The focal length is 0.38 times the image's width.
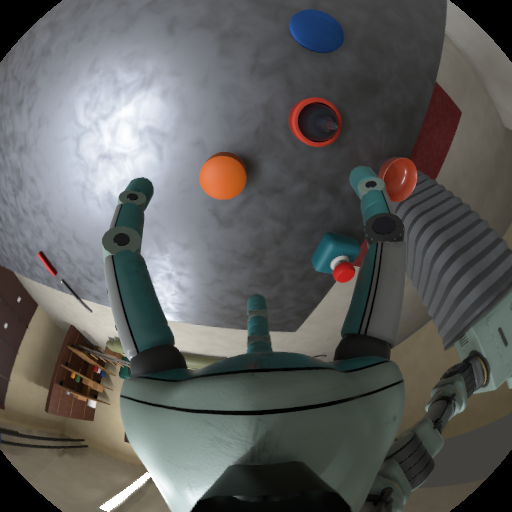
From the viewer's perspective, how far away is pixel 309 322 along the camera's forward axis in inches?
101.59

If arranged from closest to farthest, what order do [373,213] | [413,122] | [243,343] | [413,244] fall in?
[373,213] → [413,122] → [413,244] → [243,343]

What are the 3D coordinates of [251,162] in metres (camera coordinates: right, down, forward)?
(-0.009, -0.188, 0.359)

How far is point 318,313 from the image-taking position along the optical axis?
2421mm

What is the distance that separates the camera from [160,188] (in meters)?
0.381

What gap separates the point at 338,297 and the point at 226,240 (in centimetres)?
209.8

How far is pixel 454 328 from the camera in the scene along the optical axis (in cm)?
32.9

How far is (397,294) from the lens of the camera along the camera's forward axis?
50 mm

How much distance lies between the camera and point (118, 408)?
11.283 ft

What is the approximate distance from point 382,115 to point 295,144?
0.217 meters

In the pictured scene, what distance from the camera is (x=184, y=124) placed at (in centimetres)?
29.4

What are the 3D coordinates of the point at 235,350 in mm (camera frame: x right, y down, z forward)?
(-372, 1716, 3215)

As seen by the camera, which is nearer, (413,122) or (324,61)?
(324,61)

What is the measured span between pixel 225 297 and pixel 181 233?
0.944 feet

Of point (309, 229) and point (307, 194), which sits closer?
point (307, 194)

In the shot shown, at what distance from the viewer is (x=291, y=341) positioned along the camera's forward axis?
302.5 centimetres

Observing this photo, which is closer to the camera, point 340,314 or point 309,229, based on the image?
point 309,229

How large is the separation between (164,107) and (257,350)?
0.415 m

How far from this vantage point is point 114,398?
11.867ft

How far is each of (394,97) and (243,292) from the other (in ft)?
2.297

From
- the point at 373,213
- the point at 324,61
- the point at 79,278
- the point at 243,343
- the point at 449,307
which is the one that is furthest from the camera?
the point at 243,343

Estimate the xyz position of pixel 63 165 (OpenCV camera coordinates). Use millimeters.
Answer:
(-508, -239, 286)

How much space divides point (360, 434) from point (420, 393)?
6536 mm
